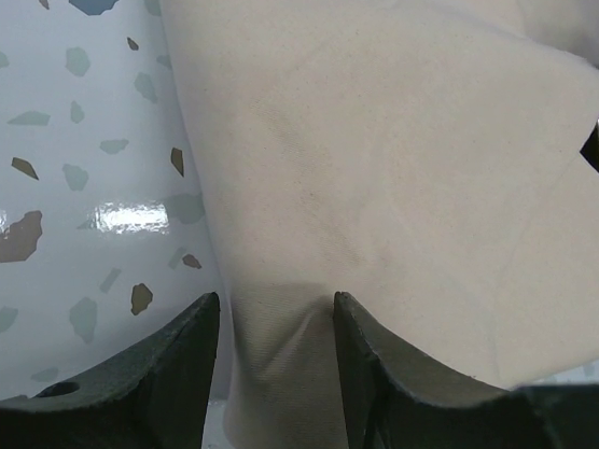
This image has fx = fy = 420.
Let me know the depth of the spot at (477, 172). Give it in millimetres. Answer: 214
Determine the distance from the spot at (297, 151) to the spot at (256, 67). Give it in millimetres. Answer: 37
depth of the spot at (297, 151)
Give it in millimetres. Answer: 169
Find the depth of the spot at (277, 89). Give it in millimetres. Answer: 169
Please identify which of the spot at (198, 401) and the spot at (512, 363) is nearest the camera. Answer: spot at (198, 401)
Distance between the spot at (150, 302) and the spot at (477, 172) please
Give it in millimetres. Answer: 169
Tell me the distance from the camera to the spot at (256, 67). Give it in millimetres. Answer: 167
I want to know how far the spot at (150, 302) is from the camera. Give it in millimetres. Answer: 171
